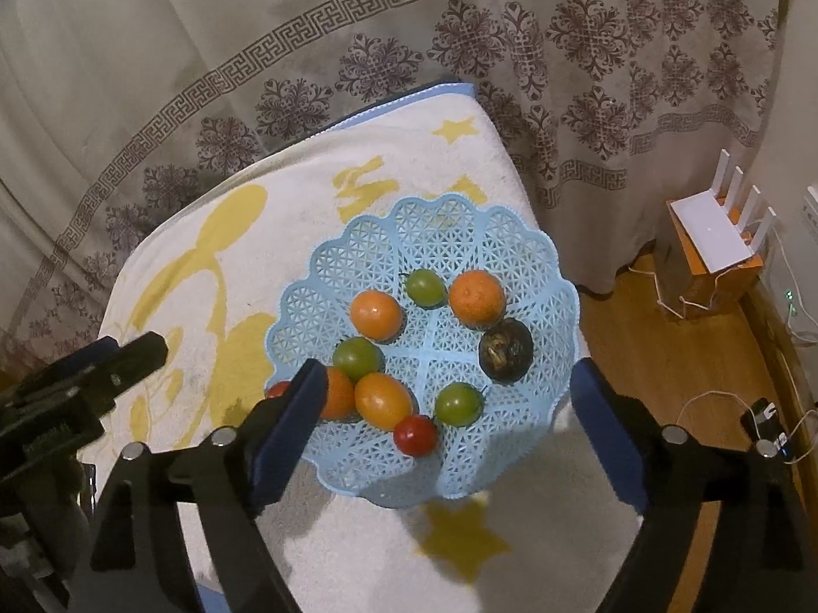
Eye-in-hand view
As the frame is displayed, does the light blue lattice basket at 444,236 sit down or up from the dark brown round fruit at 506,348? up
Is the dark brown round fruit at 506,348 wider than 75 mm in width? nope
